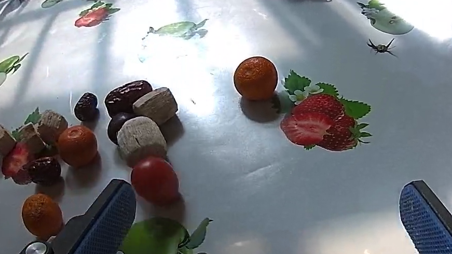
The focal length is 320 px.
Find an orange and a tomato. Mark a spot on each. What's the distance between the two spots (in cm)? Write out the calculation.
Orange: pixel (256, 76), depth ≈ 24.7 cm
Tomato: pixel (155, 184), depth ≈ 17.7 cm
Gap across the image ≈ 8.9 cm
Depth gap = 24.7 − 17.7 = 7.0 cm
Total distance = √(gap across the image² + depth gap²) = √(8.9² + 7.0²) = 11.3 cm
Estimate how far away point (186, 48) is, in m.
0.329
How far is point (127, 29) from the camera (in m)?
0.370
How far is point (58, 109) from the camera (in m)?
0.266
